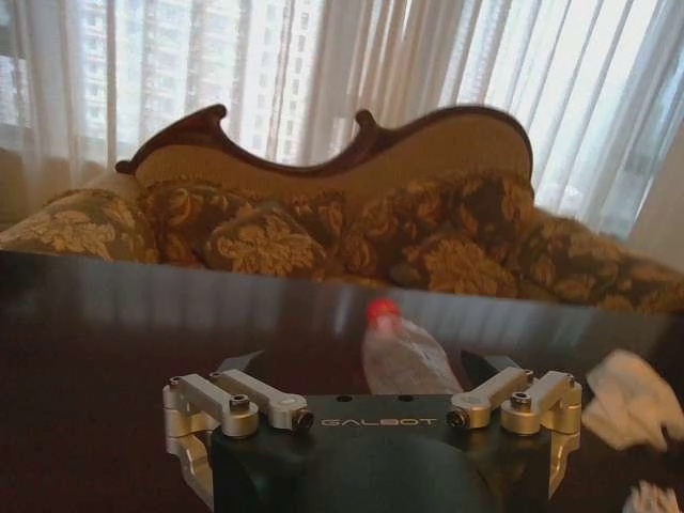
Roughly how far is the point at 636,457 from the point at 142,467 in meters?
0.368

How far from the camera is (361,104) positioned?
86.75 inches

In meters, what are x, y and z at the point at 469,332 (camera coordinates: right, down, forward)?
(0.144, 0.083, 0.474)

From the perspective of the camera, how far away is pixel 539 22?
87.56 inches

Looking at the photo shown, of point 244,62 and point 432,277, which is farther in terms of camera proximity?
point 244,62

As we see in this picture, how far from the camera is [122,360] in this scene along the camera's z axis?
32.9 cm

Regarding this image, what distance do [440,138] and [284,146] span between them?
2.889ft

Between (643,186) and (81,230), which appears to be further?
(643,186)

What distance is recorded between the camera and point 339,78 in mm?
2139

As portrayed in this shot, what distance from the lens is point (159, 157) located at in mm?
1523

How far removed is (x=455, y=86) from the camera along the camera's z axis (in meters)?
2.281

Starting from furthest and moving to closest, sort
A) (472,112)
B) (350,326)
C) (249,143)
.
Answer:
1. (249,143)
2. (472,112)
3. (350,326)

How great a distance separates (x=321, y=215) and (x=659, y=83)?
2.355 m

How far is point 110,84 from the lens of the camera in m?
1.958

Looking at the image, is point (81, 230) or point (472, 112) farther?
point (472, 112)

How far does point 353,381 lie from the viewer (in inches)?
14.18

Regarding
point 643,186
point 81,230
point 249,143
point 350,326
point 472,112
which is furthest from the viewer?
point 643,186

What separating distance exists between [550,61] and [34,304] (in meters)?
2.663

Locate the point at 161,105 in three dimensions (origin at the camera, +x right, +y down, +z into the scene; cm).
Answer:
(-87.2, -75.0, 203.0)

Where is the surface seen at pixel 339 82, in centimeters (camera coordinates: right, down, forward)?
(-1.3, -90.7, 214.8)

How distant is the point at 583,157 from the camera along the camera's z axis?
8.402 feet

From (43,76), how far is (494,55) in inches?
87.56

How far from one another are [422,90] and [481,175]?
0.928 m
